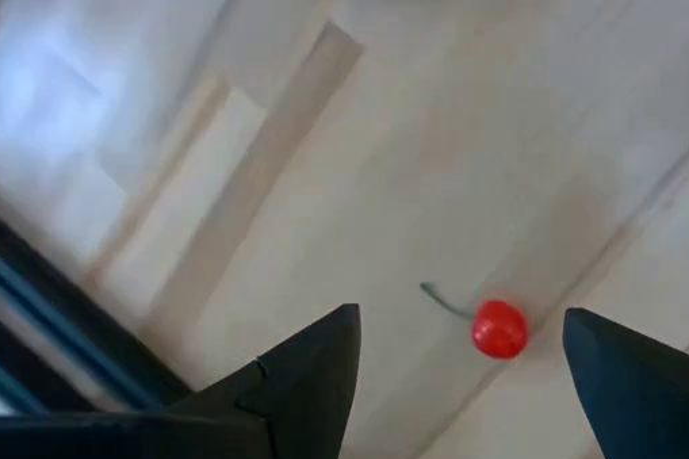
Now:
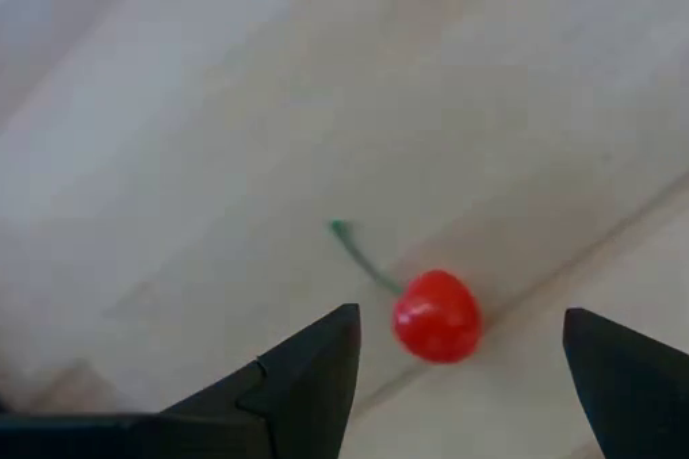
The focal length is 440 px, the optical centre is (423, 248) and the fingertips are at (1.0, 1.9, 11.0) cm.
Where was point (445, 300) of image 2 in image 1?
[501, 318]
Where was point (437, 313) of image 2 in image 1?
[498, 328]
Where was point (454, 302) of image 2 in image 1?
[507, 319]
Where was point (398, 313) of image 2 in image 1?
[474, 332]
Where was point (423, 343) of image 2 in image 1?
[493, 349]
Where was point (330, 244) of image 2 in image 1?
[422, 297]
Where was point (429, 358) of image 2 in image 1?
[499, 358]
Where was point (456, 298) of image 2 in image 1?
[508, 316]
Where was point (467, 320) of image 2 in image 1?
[519, 329]
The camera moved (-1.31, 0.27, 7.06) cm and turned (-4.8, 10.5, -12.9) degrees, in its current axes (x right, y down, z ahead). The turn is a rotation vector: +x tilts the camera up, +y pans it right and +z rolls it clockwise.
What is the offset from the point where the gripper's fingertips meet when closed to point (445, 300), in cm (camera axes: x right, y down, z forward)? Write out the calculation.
In image 1: (501, 318)
Lens distortion: small
Corrected for the turn = (501, 318) rotated by (4.8, -10.5, 12.9) degrees = (407, 286)
Shift in x = 407 − 445 = -38 px
Pixels from centre = 407 − 423 = -16 px
Depth = (focal length × move right − pixels from centre × move ahead) ÷ shift = (440 × (-1.31) − (-16) × 7.06) ÷ (-38) = (-576.4 − (-112.96)) ÷ (-38) = -463.44 ÷ (-38) = 12.2 cm
Right of the camera = (x − centre x) × depth ÷ focal length = (445 − 423) × 12.2 ÷ 440 = 0.6 cm
Down from the camera = (y − centre y) × depth ÷ focal length = (300 − 248) × 12.2 ÷ 440 = 1.4 cm
From the fingertips = (right, down, depth) − fingertips = (0.6, 1.4, 12.2) − (1.0, 1.9, 11.0) = (-0.4, -0.5, 1.2) cm
Would the fingertips close on that exact spot? maybe
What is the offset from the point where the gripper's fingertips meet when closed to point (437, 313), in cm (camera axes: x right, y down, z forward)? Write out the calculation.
In image 1: (498, 328)
Lens distortion: small
Corrected for the turn = (498, 328) rotated by (4.8, -10.5, 12.9) degrees = (402, 295)
Shift in x = 402 − 437 = -35 px
Pixels from centre = 402 − 423 = -21 px
Depth = (focal length × move right − pixels from centre × move ahead) ÷ shift = (440 × (-1.31) − (-21) × 7.06) ÷ (-35) = (-576.4 − (-148.26)) ÷ (-35) = -428.14 ÷ (-35) = 12.2 cm
Right of the camera = (x − centre x) × depth ÷ focal length = (437 − 423) × 12.2 ÷ 440 = 0.4 cm
Down from the camera = (y − centre y) × depth ÷ focal length = (313 − 248) × 12.2 ÷ 440 = 1.8 cm
From the fingertips = (right, down, depth) − fingertips = (0.4, 1.8, 12.2) − (1.0, 1.9, 11.0) = (-0.6, -0.1, 1.2) cm
Would the fingertips close on that exact spot? maybe
